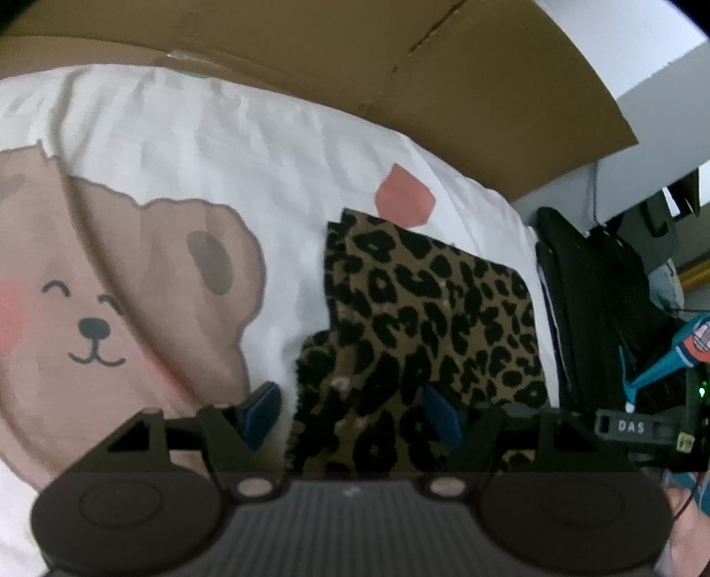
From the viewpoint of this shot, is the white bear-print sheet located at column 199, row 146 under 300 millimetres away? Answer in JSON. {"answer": true}
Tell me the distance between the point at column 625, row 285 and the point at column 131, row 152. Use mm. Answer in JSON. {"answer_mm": 706}
